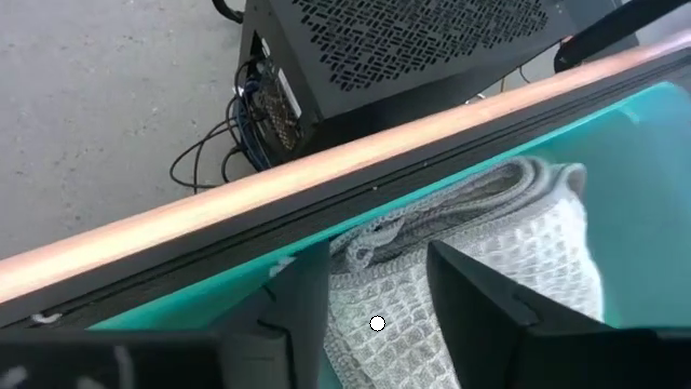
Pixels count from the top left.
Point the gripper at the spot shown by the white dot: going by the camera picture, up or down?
Down

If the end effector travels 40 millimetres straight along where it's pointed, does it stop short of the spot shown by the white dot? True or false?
False

